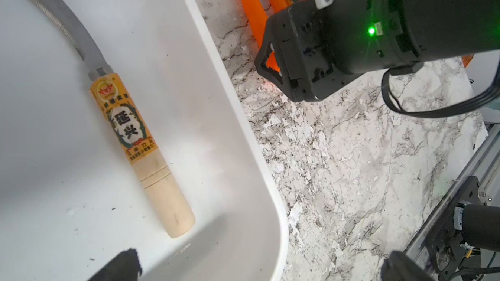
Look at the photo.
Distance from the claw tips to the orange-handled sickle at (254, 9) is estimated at 243 mm.
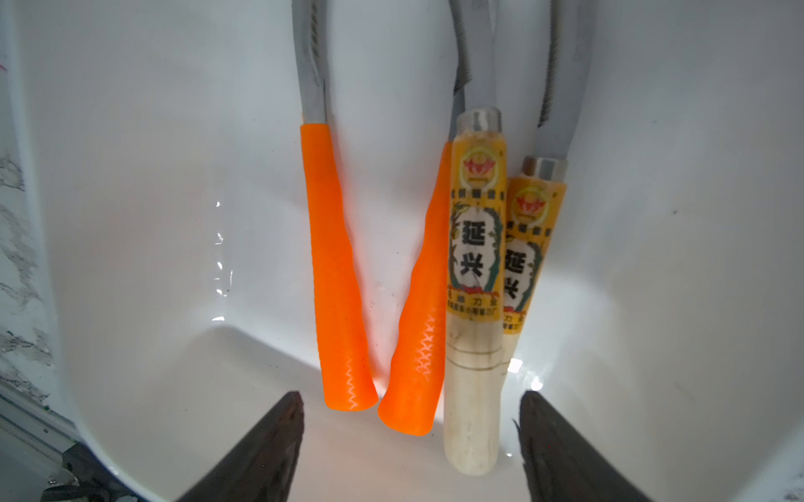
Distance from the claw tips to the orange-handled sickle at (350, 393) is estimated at 63 mm.
